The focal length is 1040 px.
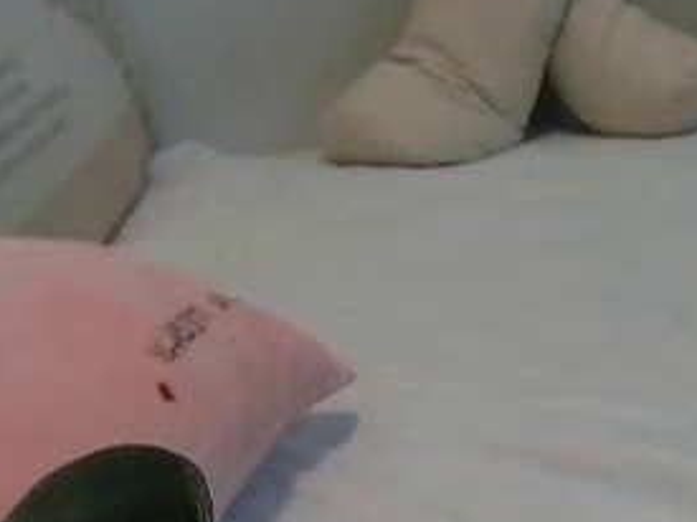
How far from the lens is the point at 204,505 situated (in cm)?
10.1

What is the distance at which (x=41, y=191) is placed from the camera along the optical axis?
2.844 ft

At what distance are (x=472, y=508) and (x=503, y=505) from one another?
0.01 metres

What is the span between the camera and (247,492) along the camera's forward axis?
1.727 ft

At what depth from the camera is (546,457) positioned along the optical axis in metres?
0.53

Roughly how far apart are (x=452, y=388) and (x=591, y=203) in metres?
0.40

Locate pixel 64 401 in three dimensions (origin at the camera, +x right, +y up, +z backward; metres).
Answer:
(-0.102, -0.052, -0.383)

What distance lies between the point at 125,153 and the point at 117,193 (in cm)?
8.9

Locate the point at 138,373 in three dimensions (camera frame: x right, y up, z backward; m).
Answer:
(-0.082, -0.046, -0.416)

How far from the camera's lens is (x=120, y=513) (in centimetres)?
8.4

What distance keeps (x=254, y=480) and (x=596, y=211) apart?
0.52 m

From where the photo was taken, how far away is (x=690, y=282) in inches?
30.24

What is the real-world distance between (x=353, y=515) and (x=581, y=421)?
0.15 metres

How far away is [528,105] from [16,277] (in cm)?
87.7

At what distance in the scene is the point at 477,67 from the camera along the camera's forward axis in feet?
3.96

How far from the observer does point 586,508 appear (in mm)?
482

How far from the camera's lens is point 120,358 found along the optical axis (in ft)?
1.38

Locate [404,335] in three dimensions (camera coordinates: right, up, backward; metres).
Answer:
(0.039, -0.054, -0.725)
